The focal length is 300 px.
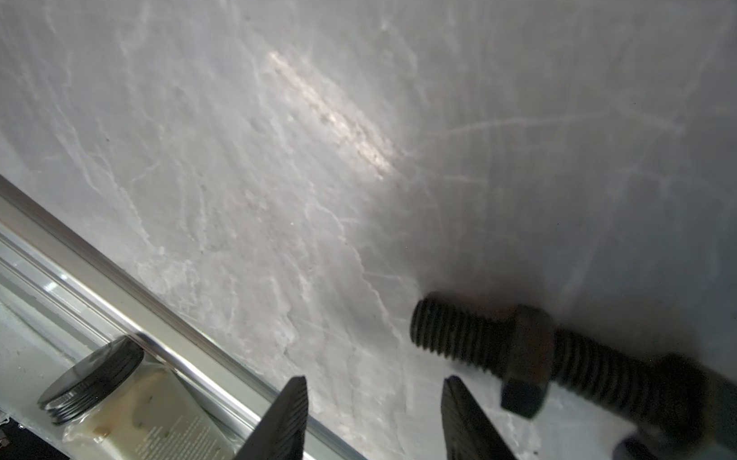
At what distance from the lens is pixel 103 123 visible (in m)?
0.10

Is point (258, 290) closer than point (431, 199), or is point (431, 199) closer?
point (431, 199)

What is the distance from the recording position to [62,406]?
15.4cm

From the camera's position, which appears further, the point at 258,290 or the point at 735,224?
the point at 258,290

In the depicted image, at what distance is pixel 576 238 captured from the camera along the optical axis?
0.224 feet

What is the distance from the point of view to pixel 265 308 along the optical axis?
123 mm

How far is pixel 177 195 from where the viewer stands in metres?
0.11

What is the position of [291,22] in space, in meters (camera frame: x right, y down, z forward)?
(-0.017, -0.042, 0.065)

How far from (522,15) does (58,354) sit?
1.120ft

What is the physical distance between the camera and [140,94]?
0.09 m

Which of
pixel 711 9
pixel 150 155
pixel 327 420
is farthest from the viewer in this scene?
pixel 327 420

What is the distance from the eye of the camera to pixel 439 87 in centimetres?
6.2

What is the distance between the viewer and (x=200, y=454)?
0.624ft

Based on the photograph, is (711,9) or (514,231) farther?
(514,231)

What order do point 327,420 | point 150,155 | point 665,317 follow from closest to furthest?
point 665,317, point 150,155, point 327,420

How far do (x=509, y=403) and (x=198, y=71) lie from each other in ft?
0.36

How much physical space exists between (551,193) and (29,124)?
0.17 meters

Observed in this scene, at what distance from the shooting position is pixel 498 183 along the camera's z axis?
68 millimetres

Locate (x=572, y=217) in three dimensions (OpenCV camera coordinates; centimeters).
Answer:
(4.5, -0.3, 6.6)

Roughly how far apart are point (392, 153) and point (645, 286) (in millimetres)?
65

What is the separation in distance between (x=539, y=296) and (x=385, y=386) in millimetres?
71

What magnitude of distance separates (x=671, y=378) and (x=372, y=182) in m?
0.08

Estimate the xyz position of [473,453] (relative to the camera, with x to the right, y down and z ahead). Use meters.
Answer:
(0.023, 0.046, 0.068)
